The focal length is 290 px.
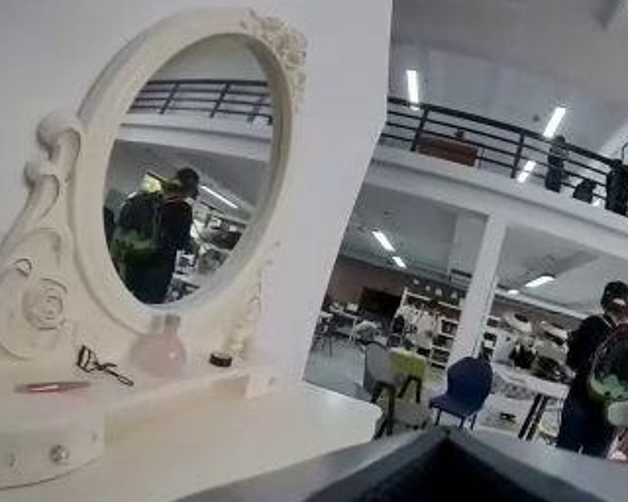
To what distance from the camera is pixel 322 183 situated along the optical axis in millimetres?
1118

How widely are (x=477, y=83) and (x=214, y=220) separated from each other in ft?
18.197

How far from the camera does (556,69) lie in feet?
10.611

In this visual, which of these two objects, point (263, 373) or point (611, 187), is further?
point (611, 187)

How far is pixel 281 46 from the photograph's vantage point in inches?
26.03

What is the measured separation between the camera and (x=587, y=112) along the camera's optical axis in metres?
3.406

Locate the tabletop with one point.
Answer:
(177, 459)

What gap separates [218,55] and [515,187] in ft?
10.578

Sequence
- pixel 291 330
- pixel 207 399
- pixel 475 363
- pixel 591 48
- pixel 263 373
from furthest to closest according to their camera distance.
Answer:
pixel 591 48, pixel 475 363, pixel 291 330, pixel 263 373, pixel 207 399

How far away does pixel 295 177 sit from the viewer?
3.045 ft

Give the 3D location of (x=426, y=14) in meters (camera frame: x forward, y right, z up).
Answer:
(4.030, 1.456, 3.934)

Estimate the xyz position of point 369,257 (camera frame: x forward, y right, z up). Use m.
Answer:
(6.701, 1.229, -0.145)

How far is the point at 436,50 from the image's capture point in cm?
416.1

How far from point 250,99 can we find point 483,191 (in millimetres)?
3011

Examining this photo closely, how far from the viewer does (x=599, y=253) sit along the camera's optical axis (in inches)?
92.73

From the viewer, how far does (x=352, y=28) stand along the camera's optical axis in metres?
0.905

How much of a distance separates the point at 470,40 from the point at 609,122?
282.1cm

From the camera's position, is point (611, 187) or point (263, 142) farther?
point (611, 187)

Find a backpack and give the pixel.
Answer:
(609, 363)
